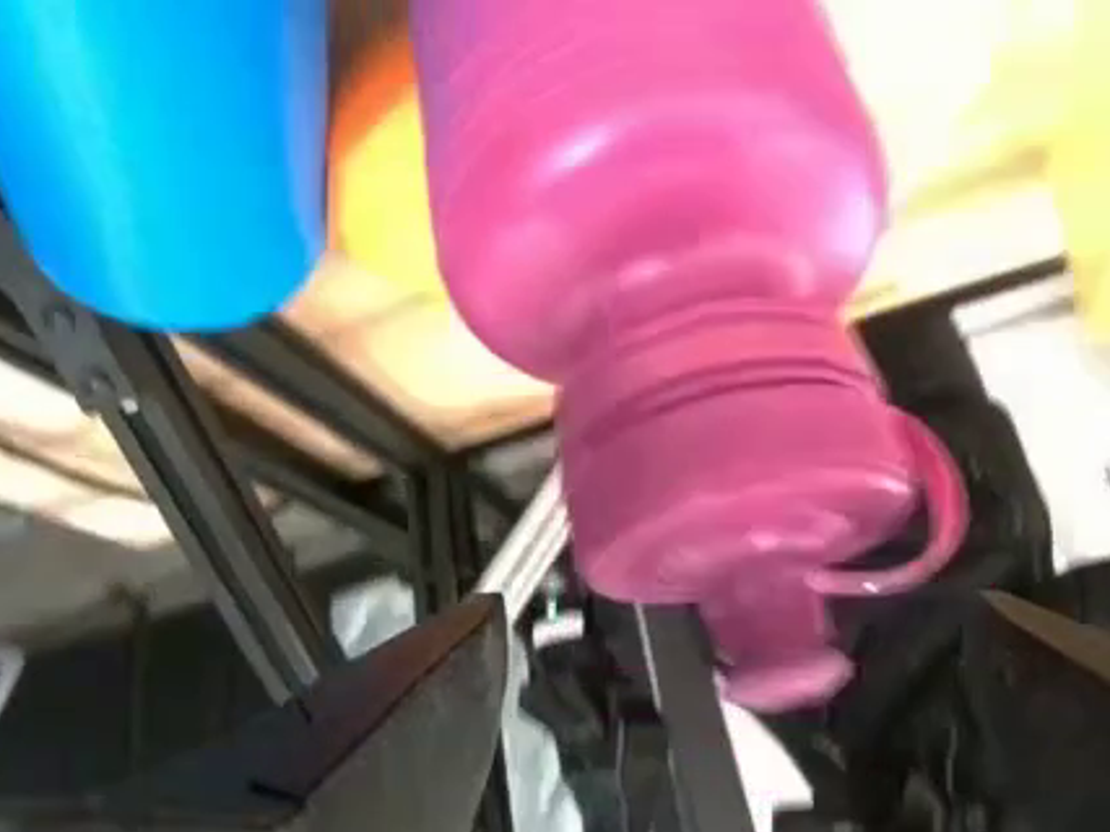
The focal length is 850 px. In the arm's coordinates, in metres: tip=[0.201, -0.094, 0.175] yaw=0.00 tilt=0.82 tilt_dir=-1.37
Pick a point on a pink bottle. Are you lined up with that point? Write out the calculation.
Pink bottle: pixel (658, 287)
Spot straight below the gripper: (742, 622)
Error right in the image: about -0.002 m
Error up in the image: about 0.014 m
Image right, in the arm's axes = (cos(yaw), sin(yaw)) = (cos(0.00), sin(0.00)) = (1.000, 0.000)
Image up, in the arm's axes = (-sin(yaw), cos(yaw)) = (0.000, 1.000)
Move = error right * image right + error up * image up = -0.002 * (1.000, 0.000) + 0.014 * (0.000, 1.000) = (-0.002, 0.014) m
Target = tip + move = (0.201, -0.094) + (-0.002, 0.014) = (0.199, -0.080) m
Length of the move = sqrt((-0.002)^2 + 0.014^2) = 0.014 m
Lined up (within 0.02 m)? 0.014 < 0.02, so yes
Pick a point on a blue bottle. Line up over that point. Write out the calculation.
Blue bottle: pixel (152, 131)
Spot straight below the gripper: (742, 622)
Error right in the image: about -0.088 m
Error up in the image: about -0.014 m (as if seen from straight overhead; perspective puts the point's pixel above the landing spot)
Image right, in the arm's axes = (cos(yaw), sin(yaw)) = (cos(0.00), sin(0.00)) = (1.000, 0.000)
Image up, in the arm's axes = (-sin(yaw), cos(yaw)) = (0.000, 1.000)
Move = error right * image right + error up * image up = -0.088 * (1.000, 0.000) + (-0.014) * (0.000, 1.000) = (-0.088, -0.014) m
Target = tip + move = (0.201, -0.094) + (-0.088, -0.014) = (0.113, -0.108) m
Length of the move = sqrt((-0.088)^2 + (-0.014)^2) = 0.089 m
Lined up before the move (within 0.02 m)? 0.089 >= 0.02, so no
